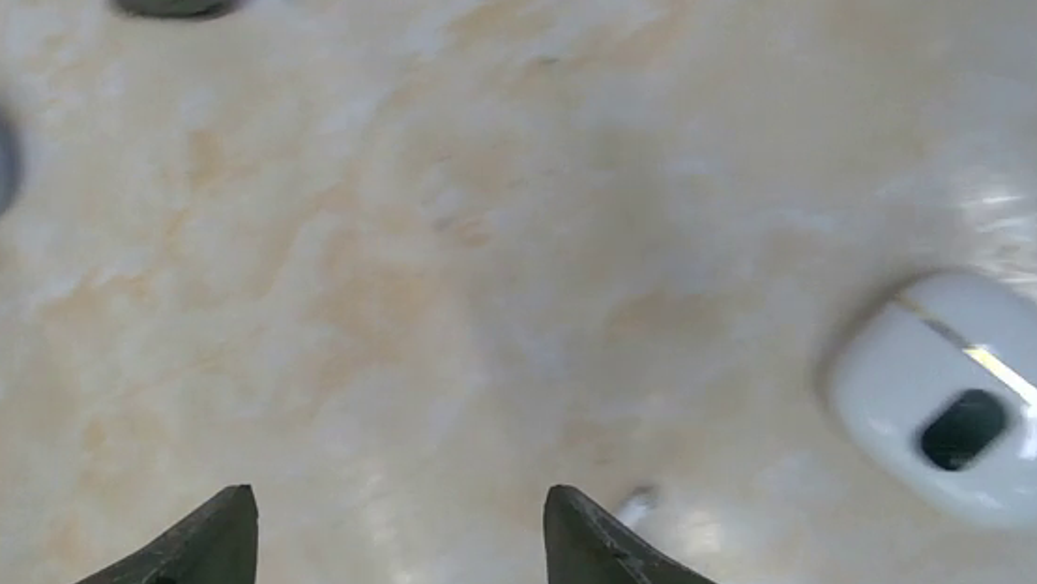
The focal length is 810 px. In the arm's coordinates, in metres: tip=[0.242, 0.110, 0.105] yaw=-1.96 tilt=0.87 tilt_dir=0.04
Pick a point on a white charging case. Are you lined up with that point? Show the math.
White charging case: pixel (991, 410)
Where the gripper would land if lowered straight down: (547, 433)
Gap right in the picture ≈ 0.102 m
Gap up in the picture ≈ 0.015 m
Picture right, in the arm's axes = (cos(yaw), sin(yaw)) = (cos(-1.96), sin(-1.96)) = (-0.379, -0.925)
Picture up, in the arm's axes = (-sin(yaw), cos(yaw)) = (0.925, -0.379)
Move = gap right × picture right + gap up × picture up = 0.102 × (-0.379, -0.925) + 0.015 × (0.925, -0.379) = (-0.025, -0.100) m
Target = tip + move = (0.242, 0.110) + (-0.025, -0.100) = (0.217, 0.010) m
Distance to move = √((-0.025)² + (-0.100)²) = 0.103 m
Lined up (within 0.02 m)? 0.103 ≥ 0.02, so no
